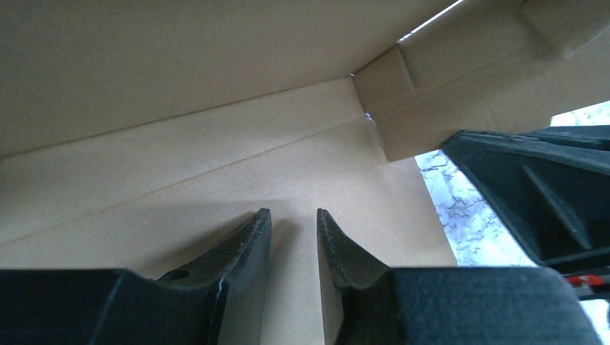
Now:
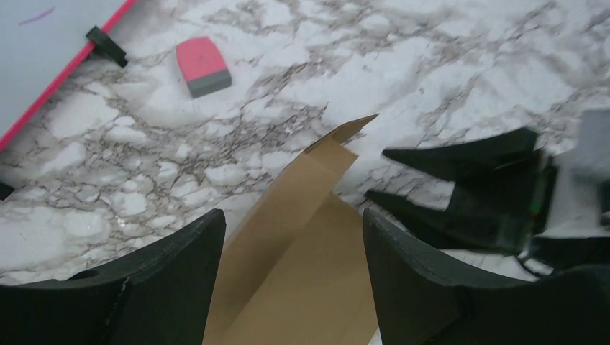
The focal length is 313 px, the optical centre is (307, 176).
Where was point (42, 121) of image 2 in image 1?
out of view
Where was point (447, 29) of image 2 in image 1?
out of view
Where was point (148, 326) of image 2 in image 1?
on the gripper
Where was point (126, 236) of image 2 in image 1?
out of view
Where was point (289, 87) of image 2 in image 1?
out of view
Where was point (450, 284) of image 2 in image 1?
on the gripper
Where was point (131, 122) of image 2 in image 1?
out of view
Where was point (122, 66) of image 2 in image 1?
out of view
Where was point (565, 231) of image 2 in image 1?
out of view
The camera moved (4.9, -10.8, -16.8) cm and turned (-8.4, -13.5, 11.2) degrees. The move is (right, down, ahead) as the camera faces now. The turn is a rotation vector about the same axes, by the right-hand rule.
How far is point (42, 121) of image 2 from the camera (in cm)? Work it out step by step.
Same point in image 1: out of view, so can't triangulate
Estimated depth ≈ 28.4 cm
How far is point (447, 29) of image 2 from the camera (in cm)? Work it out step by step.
Same point in image 1: out of view, so can't triangulate
Estimated depth ≈ 42.1 cm
